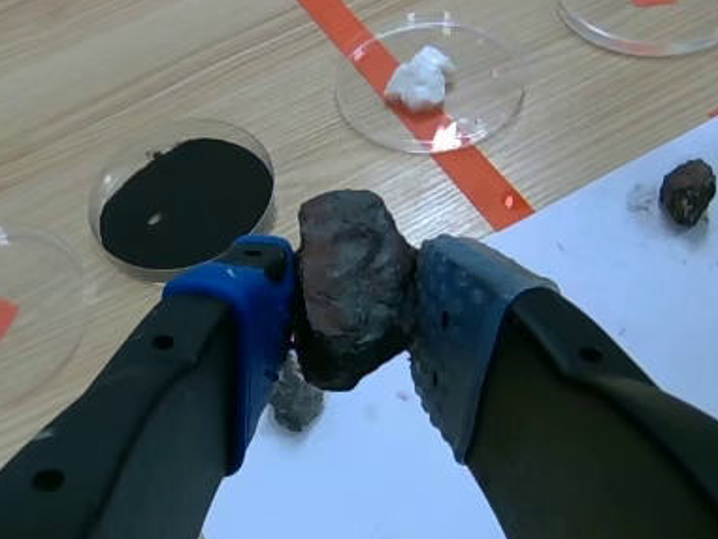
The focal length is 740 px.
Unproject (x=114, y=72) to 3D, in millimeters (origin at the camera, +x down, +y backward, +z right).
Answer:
(-107, -389, -133)

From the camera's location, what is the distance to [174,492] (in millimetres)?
94

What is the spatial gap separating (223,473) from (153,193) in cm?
24.2

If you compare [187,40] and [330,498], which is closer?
[330,498]

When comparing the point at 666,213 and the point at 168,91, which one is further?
the point at 168,91

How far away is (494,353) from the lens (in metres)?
0.113

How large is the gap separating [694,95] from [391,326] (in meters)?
0.285

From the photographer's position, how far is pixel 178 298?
0.354 ft

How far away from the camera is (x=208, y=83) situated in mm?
380

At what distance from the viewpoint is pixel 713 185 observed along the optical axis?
1.008ft

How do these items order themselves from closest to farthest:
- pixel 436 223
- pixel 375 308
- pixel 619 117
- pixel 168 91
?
pixel 375 308 → pixel 436 223 → pixel 619 117 → pixel 168 91

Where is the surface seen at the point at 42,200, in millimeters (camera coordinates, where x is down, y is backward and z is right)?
(-33, -343, -153)

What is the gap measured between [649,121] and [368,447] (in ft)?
0.647

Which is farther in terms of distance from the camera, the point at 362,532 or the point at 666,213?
the point at 666,213

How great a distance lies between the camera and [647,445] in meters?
0.085

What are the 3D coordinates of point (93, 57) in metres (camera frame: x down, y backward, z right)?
(-0.118, -0.397, -0.148)

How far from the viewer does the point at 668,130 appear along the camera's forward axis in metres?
0.344

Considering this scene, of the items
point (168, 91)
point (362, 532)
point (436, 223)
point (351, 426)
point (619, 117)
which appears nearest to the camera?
point (362, 532)

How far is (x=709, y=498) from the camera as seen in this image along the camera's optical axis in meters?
0.077

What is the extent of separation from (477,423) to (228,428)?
1.56 inches

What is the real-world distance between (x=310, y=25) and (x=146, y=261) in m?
0.165

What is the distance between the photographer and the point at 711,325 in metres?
0.291

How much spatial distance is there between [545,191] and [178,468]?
26.4 cm
